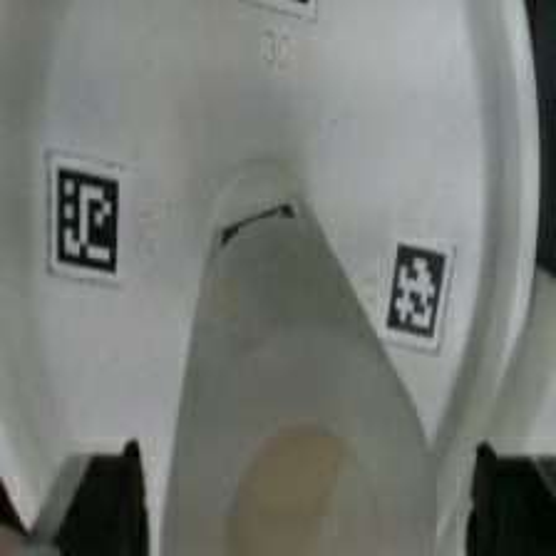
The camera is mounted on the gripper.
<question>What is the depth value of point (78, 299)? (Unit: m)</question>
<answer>I'd say 0.146 m.</answer>
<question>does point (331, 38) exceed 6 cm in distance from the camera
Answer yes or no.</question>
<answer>Yes</answer>
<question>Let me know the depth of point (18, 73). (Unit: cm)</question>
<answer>Depth: 12.9 cm.</answer>
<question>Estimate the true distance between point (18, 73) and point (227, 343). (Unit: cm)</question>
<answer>approx 11.3 cm</answer>
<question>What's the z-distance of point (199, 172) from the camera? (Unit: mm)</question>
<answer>About 143 mm from the camera.</answer>
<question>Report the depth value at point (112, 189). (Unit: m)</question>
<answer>The camera is 0.141 m from point (112, 189).</answer>
